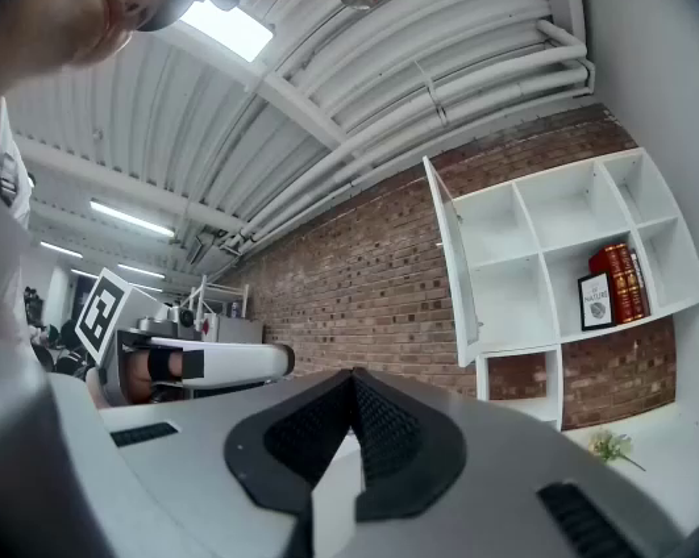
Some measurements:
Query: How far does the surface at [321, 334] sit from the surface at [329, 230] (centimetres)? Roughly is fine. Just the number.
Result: 91
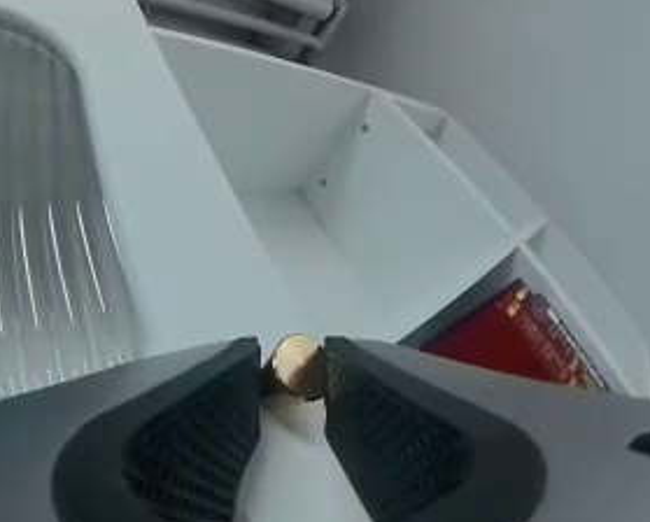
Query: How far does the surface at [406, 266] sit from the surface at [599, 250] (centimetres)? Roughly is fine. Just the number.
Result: 66
